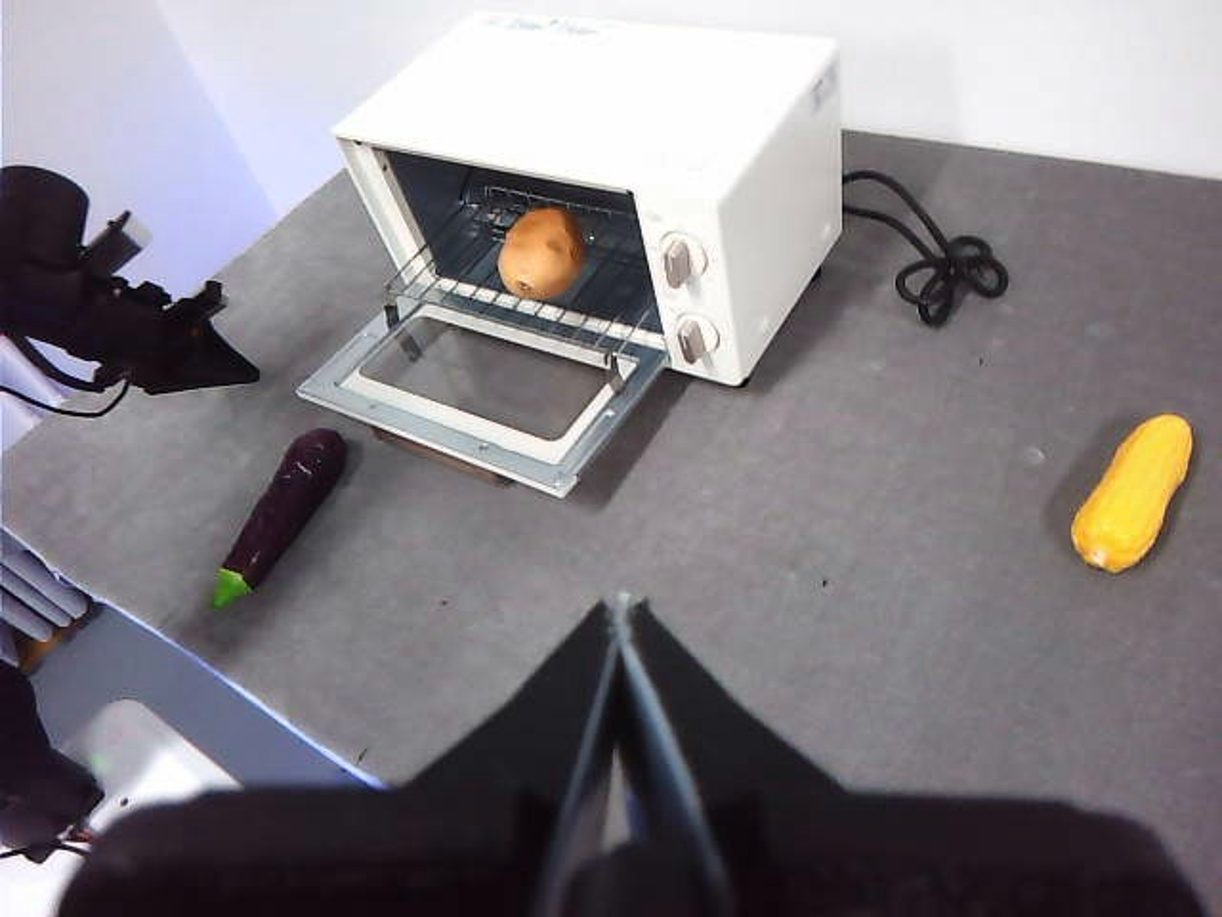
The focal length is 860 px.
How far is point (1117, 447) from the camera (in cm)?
61.8
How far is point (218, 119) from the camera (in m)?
1.579
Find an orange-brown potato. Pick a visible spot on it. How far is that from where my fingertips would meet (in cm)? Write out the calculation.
Where the fingertips would meet: at (625, 621), depth ≈ 13.4 cm
Orange-brown potato: at (541, 251), depth ≈ 66.7 cm
Ahead = object depth - fingertip depth = 66.7 - 13.4 = 53.3 cm
Right of the fingertips ≈ -6.6 cm
Down from the fingertips ≈ -18.4 cm
Straight-line distance = √(ahead² + right² + down²) = √(53.3² + (-6.6)² + (-18.4)²) = 56.8 cm
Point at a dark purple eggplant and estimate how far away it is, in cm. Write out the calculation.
Pixel: (281, 512)
Opposite edges: (232, 603), (333, 430)
Apparent size = √((333 - 232)² + (603 - 430)²) = 200 px
True size ≈ 16.0 cm
Depth = focal length · true size / apparent size = 860 · 16.0 / 200 = 68.8 cm
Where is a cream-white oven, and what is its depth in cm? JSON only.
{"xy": [631, 117], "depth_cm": 63.0}
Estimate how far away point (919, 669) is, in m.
0.544
